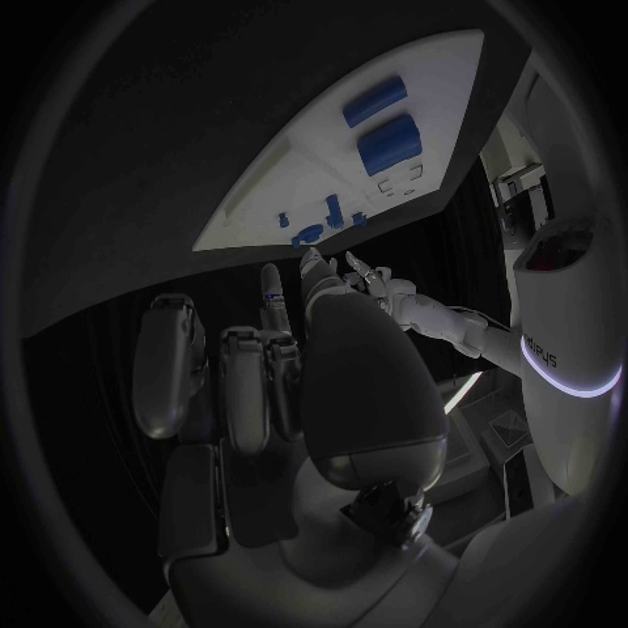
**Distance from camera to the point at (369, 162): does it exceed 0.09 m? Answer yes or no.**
Yes

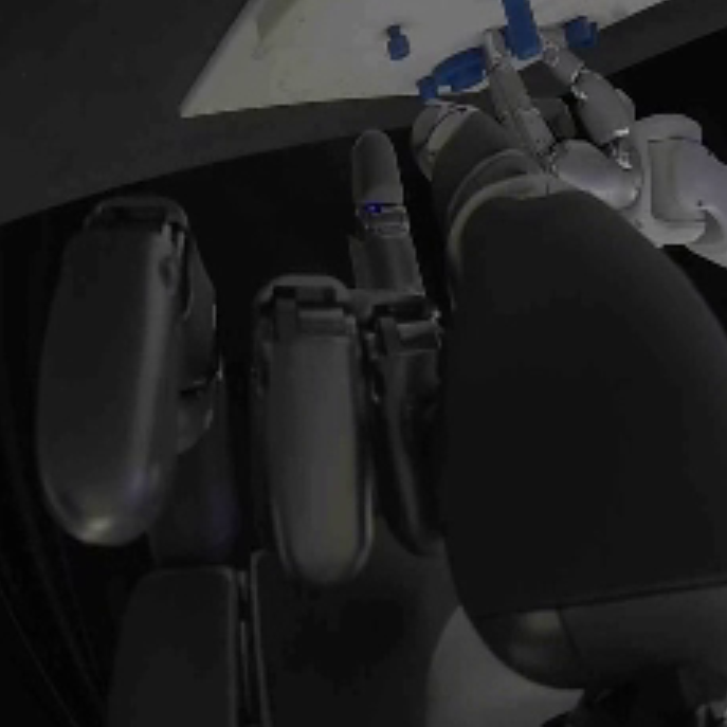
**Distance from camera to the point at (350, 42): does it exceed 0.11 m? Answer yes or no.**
Yes

